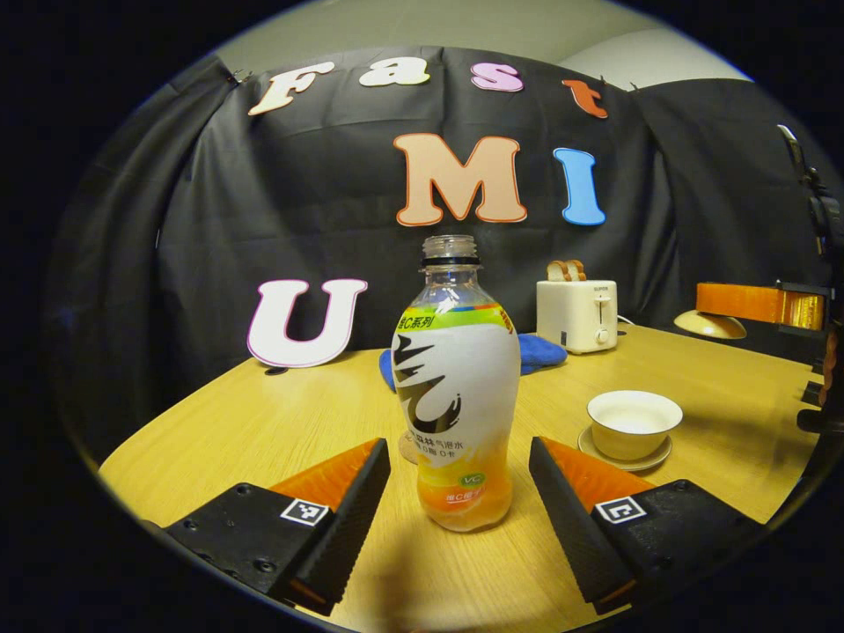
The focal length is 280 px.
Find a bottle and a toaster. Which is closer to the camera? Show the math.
Bottle: pixel (457, 356), depth ≈ 11.1 cm
Toaster: pixel (575, 301), depth ≈ 51.4 cm
Comparison: 11.1 < 51.4
Closer: bottle
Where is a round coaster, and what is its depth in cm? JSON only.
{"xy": [637, 464], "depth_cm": 16.1}
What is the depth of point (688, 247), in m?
0.685
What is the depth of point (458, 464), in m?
0.122
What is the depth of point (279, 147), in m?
0.515
